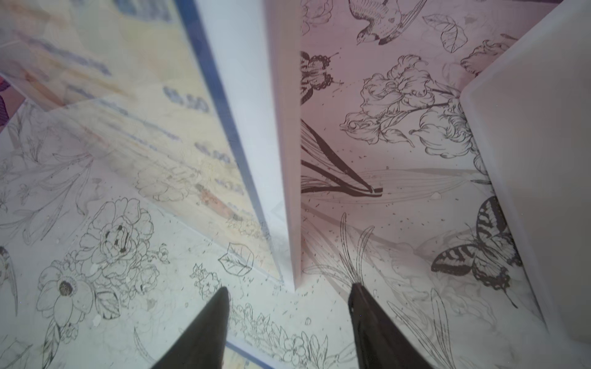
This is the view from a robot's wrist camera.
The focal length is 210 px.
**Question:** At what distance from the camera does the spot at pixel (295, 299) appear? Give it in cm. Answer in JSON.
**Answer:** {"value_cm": 21.1}

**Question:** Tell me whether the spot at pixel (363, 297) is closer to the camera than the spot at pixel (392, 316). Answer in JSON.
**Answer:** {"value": true}

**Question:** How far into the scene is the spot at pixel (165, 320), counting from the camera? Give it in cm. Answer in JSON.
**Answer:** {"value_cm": 22.9}

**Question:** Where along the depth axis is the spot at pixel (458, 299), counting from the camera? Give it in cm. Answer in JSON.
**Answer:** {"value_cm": 18.6}

